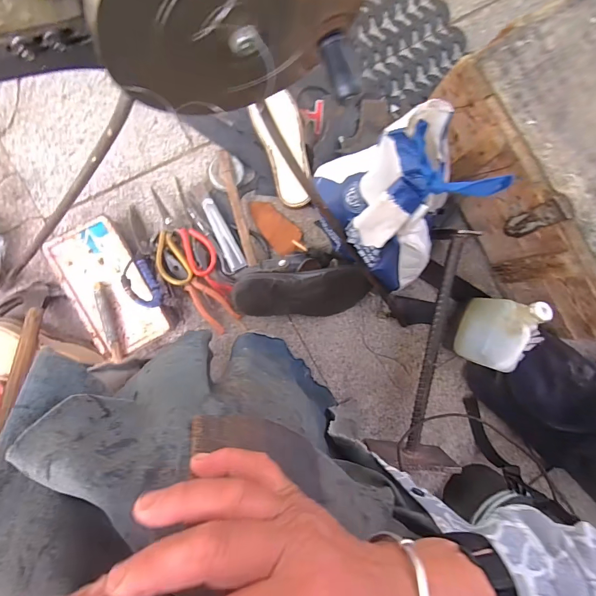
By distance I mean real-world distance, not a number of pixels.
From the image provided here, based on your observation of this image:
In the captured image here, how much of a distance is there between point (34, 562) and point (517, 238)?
688mm

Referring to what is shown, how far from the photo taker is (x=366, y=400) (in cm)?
66.3

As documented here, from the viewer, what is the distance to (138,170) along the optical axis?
0.63 meters

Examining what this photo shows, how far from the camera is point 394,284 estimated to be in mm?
575

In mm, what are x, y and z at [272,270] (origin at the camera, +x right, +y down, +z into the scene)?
(-42, -46, 595)

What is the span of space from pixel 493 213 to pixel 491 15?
429 millimetres

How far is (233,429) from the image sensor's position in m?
0.24

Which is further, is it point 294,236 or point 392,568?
point 294,236

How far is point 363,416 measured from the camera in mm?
659

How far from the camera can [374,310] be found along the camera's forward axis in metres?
0.67

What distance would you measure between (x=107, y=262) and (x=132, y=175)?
0.17m

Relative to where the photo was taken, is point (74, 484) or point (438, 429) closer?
point (74, 484)

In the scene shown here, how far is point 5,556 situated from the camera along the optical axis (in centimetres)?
20.1

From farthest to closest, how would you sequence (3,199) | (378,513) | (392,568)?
1. (3,199)
2. (378,513)
3. (392,568)

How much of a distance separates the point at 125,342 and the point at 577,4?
823 mm

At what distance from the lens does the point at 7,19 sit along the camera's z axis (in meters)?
0.19

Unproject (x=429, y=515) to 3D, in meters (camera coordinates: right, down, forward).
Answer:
(0.121, 0.199, 0.323)

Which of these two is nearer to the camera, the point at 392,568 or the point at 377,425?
the point at 392,568

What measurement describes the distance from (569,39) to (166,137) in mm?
630

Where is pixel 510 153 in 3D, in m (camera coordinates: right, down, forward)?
(0.305, -0.207, 0.505)

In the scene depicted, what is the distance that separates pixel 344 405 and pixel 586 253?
440 millimetres

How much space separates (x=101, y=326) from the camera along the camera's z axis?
0.57m

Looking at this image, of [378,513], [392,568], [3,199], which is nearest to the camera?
[392,568]
